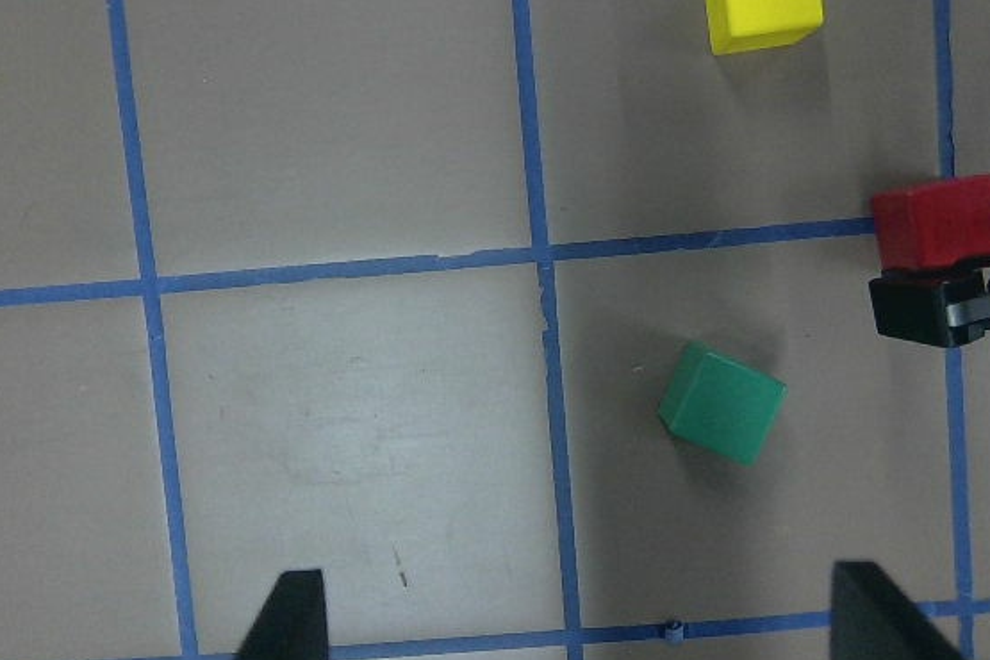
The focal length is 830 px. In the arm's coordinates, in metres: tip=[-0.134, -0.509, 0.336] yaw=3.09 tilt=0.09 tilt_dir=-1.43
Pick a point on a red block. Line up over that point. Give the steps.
Red block: at (933, 225)
Where the gripper would land: (543, 367)
Offset right in the image ≈ 0.207 m
Offset up in the image ≈ 0.080 m
Image right, in the arm's axes = (cos(yaw), sin(yaw)) = (cos(3.09), sin(3.09)) = (-0.999, 0.052)
Image up, in the arm's axes = (-sin(yaw), cos(yaw)) = (-0.052, -0.999)
Move = offset right × image right + offset up × image up = 0.207 × (-0.999, 0.052) + 0.080 × (-0.052, -0.999) = (-0.211, -0.069) m
Goal = tip + move = (-0.134, -0.509) + (-0.211, -0.069) = (-0.345, -0.578) m
Length of the move = √((-0.211)² + (-0.069)²) = 0.222 m
Lined up before moving (within 0.02 m)? 0.222 ≥ 0.02, so no
